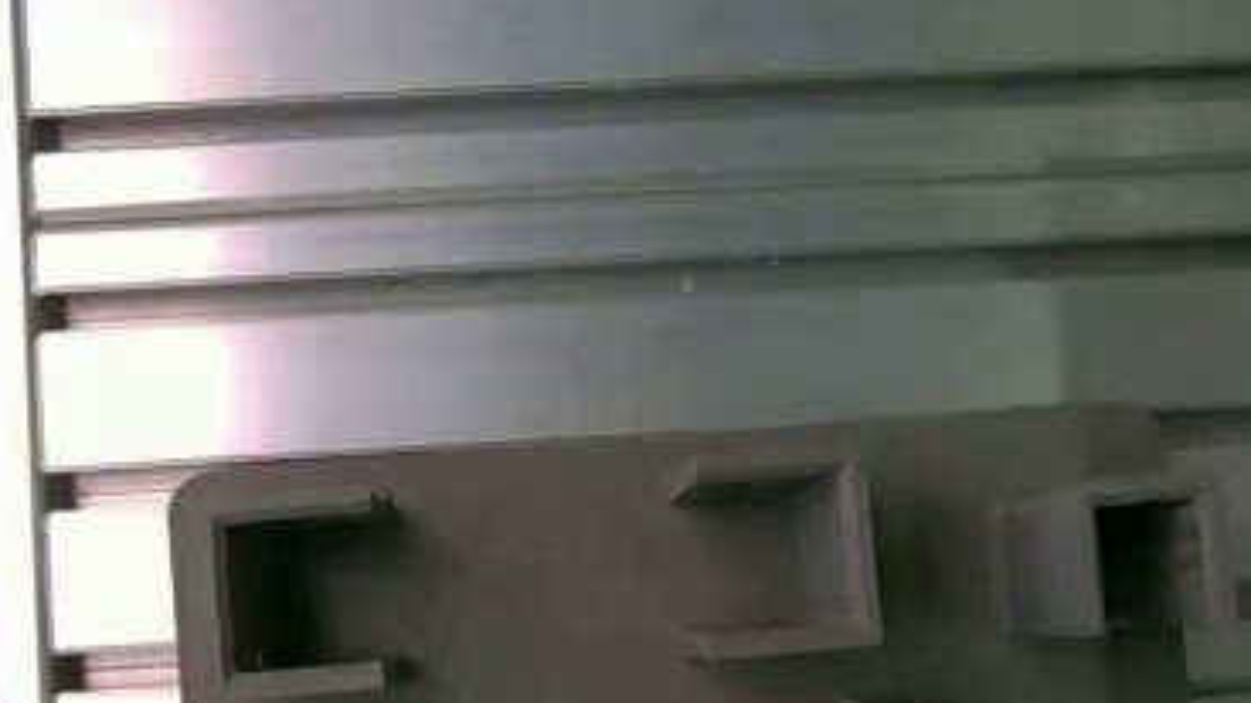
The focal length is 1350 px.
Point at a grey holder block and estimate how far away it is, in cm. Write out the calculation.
Location: (1150, 568)
Edges: (994, 570), (1220, 543)
Span in pixels = √((1220 - 994)² + (570 - 543)²) = 228 px
Actual span ≈ 4.6 cm
Depth = focal length × actual span / span in pixels = 1350 × 4.6 / 228 = 27.2 cm
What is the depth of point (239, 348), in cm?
29.7
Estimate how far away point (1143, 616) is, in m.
0.279
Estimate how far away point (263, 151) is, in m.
0.300
